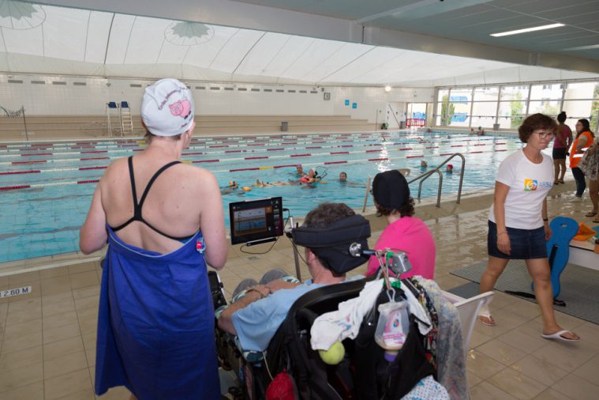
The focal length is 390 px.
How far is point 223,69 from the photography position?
1780 cm

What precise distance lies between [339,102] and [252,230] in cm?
2457

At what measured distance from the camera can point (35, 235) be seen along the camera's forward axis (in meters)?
6.30

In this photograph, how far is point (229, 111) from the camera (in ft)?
72.1

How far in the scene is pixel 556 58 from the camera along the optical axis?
1122 cm

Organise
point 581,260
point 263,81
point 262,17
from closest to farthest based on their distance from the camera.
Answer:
point 581,260
point 262,17
point 263,81

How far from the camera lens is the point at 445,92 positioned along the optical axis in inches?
1109

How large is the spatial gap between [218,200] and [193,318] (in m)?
0.46

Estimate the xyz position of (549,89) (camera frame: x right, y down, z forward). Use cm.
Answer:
(1441, -634, 2219)

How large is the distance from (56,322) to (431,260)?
2.80 m

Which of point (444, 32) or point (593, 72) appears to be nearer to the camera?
point (444, 32)

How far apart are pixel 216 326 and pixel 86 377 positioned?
106cm

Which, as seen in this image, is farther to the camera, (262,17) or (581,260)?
(262,17)

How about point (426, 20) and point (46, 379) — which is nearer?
point (46, 379)

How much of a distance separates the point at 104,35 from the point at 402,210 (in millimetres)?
14654

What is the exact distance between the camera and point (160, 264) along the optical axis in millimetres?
1305

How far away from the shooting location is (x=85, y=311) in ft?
10.3

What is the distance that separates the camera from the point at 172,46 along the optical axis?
14.9m

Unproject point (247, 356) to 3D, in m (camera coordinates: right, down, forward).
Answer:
(-0.21, 0.63, 1.56)

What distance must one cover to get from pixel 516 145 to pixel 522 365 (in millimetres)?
18703

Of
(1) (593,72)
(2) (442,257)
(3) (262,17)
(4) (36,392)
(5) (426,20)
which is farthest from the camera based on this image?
(1) (593,72)

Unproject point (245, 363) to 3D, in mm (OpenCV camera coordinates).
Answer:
(-240, 729, 1723)

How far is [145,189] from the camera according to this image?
1.26 meters
